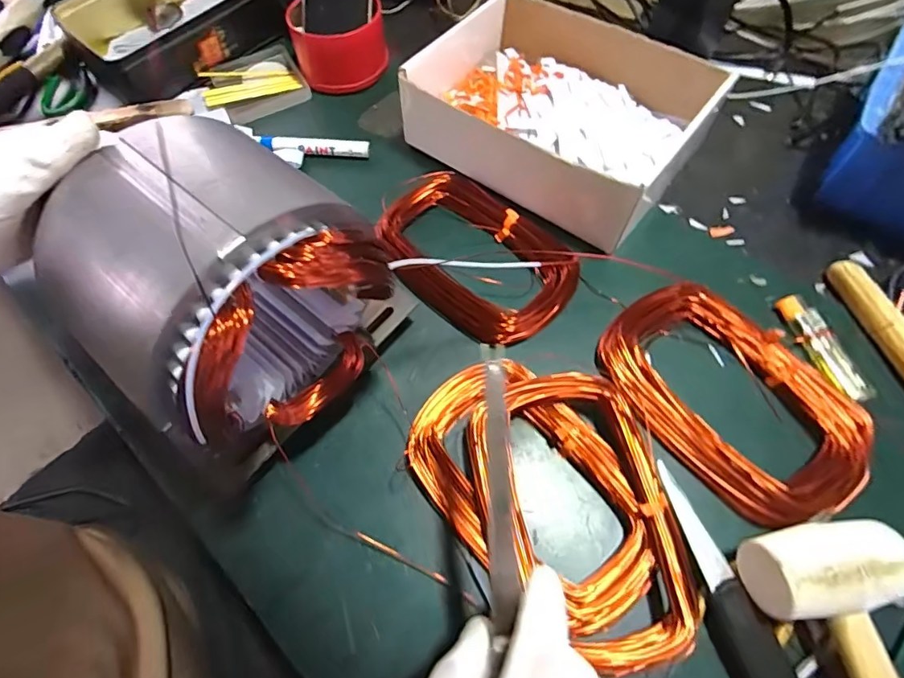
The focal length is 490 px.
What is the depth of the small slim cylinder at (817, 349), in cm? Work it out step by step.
Endpoints: (784, 296), (861, 402)
Actual size ≈ 9.8 cm
Size in the image = √((861 - 784)² + (402 - 296)²) = 131 px
Distance from the camera = focal length · actual size / size in the image = 490 · 9.8 / 131 = 36.7 cm
